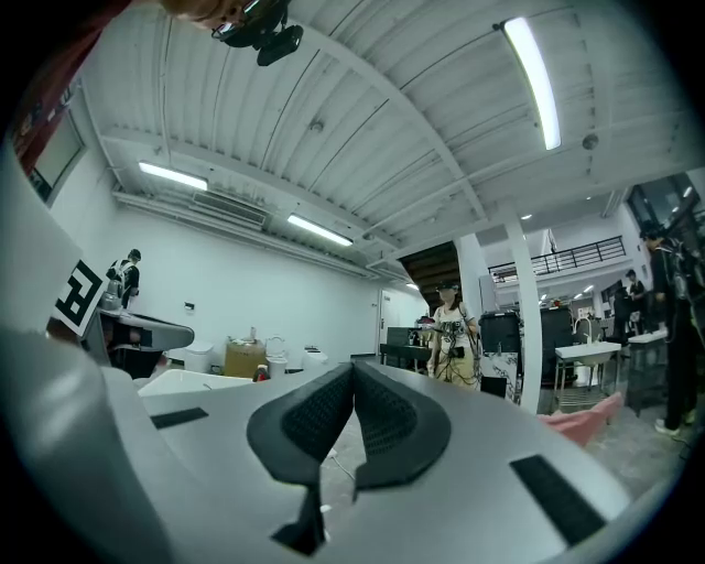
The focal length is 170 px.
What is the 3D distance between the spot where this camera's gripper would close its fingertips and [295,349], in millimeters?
3721

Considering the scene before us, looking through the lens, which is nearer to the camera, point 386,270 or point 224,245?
point 224,245

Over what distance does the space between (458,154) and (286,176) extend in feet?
6.99

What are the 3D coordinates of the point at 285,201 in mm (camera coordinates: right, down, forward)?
(-1098, -1258, 2400)

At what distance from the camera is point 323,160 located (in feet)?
5.59

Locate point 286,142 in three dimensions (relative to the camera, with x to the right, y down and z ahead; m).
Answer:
(-0.747, -1.514, 1.452)

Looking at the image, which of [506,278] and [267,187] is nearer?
[267,187]

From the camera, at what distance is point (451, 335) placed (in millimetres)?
1325

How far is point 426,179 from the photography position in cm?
183.4

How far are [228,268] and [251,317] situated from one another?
1.06 m

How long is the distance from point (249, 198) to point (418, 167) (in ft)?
8.40

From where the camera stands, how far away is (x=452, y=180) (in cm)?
176.4

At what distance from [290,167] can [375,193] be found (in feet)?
3.89

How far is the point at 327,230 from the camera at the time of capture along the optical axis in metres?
2.59

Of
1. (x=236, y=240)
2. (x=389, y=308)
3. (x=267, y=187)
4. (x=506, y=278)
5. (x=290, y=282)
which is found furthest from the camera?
(x=506, y=278)

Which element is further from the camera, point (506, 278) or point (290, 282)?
point (506, 278)

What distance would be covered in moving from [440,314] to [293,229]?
9.929ft

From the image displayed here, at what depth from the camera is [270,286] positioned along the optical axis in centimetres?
320.7

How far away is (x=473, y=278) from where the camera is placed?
2761 mm

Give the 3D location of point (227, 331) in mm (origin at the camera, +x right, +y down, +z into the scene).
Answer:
(-2334, 941, 2547)

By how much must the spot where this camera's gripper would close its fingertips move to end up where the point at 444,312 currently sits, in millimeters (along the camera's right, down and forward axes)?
(895, 269, 1409)

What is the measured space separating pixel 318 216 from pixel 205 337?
2980mm

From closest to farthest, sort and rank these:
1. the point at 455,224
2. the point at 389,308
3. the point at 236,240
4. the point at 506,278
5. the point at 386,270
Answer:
the point at 455,224
the point at 236,240
the point at 386,270
the point at 389,308
the point at 506,278

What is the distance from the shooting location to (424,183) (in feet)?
6.26

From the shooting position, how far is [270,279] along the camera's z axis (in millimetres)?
3238

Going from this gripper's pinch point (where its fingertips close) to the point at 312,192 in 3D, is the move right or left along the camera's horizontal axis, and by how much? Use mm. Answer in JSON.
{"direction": "left", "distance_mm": 611}

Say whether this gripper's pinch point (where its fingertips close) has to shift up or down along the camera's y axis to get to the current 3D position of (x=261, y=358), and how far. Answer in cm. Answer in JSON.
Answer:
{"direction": "down", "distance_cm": 112.7}
